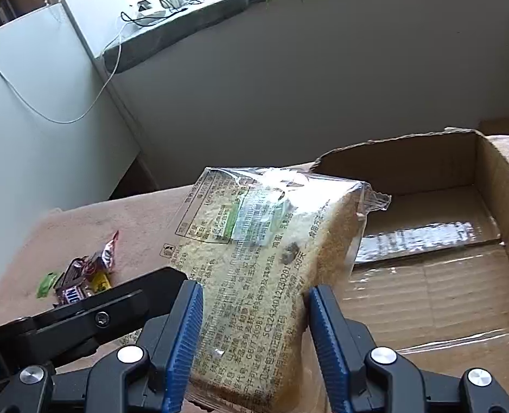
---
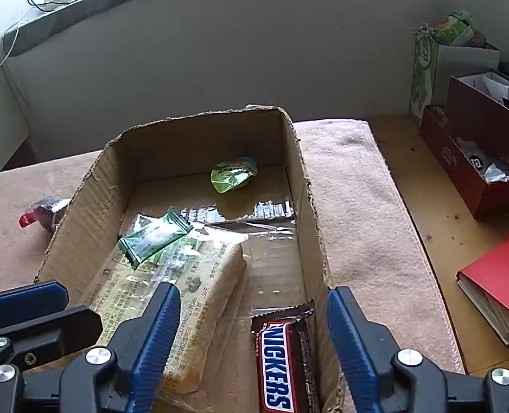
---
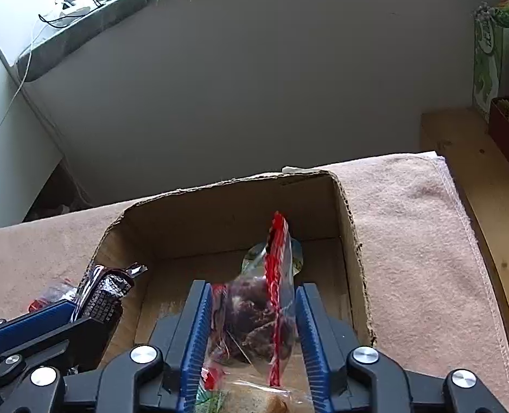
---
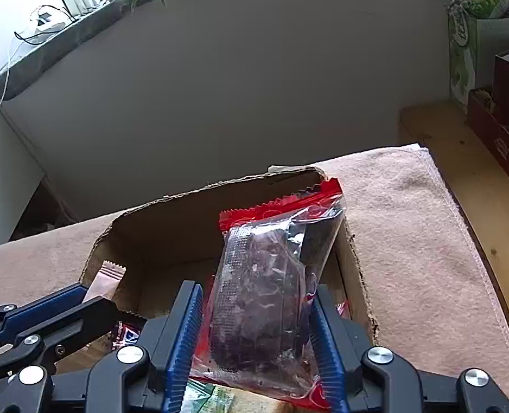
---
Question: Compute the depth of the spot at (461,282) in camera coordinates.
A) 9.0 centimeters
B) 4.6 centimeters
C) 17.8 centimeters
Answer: C)

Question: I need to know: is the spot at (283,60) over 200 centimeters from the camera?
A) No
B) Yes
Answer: A)

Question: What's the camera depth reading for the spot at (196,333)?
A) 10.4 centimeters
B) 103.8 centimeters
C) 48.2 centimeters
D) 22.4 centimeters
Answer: A)

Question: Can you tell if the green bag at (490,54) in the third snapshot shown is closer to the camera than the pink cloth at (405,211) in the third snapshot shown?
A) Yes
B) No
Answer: B)

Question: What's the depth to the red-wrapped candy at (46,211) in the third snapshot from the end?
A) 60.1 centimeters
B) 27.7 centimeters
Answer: B)

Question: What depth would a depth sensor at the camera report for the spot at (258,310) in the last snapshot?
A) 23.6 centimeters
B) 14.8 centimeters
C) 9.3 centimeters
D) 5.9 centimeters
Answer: C)

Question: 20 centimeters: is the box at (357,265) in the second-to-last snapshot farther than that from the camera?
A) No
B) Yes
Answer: A)

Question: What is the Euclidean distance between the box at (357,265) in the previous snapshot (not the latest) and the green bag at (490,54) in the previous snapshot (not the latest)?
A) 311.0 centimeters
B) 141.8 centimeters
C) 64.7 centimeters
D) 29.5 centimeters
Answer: C)

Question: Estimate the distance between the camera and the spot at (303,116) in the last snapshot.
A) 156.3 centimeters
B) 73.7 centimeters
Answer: B)

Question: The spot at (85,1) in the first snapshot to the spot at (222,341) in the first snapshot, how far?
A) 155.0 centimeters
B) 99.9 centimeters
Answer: B)

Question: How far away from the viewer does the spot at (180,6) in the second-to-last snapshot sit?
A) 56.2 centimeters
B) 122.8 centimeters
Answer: A)

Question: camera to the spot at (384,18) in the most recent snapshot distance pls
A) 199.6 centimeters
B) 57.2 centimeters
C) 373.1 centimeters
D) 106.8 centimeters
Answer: B)

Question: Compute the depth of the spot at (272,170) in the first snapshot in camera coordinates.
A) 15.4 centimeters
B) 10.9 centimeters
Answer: A)

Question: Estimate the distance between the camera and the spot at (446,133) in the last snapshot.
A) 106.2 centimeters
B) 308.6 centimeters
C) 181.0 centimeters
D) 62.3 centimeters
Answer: D)

